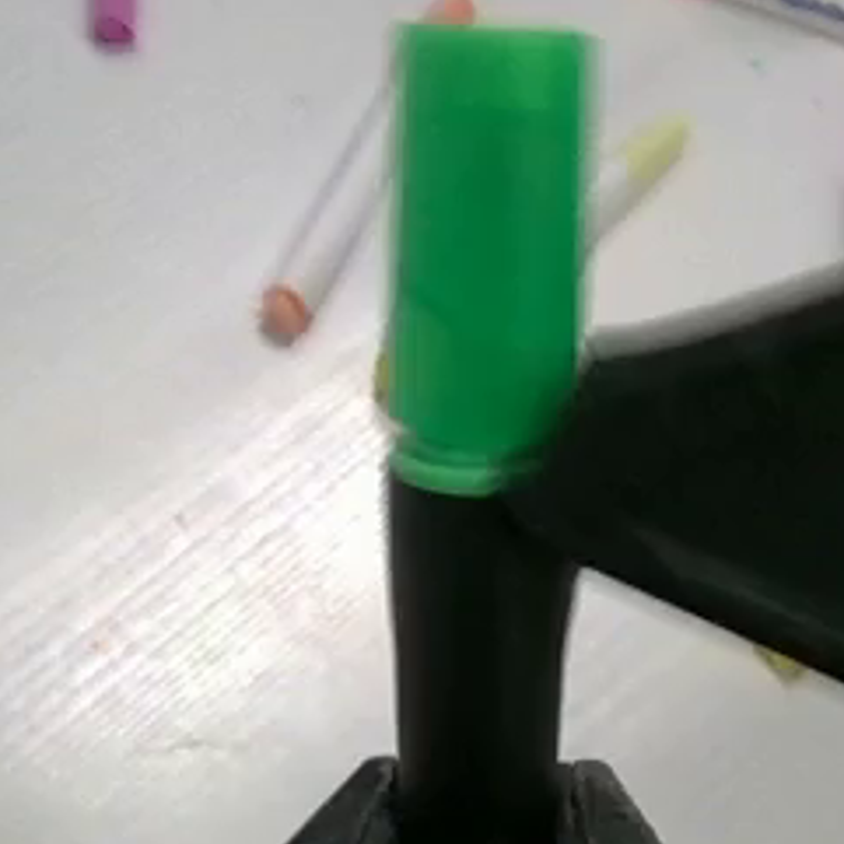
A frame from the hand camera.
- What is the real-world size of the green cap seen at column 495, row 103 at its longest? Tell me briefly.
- Estimated 3.4 centimetres.
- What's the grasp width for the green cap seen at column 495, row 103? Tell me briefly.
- That'd be about 1.4 centimetres.
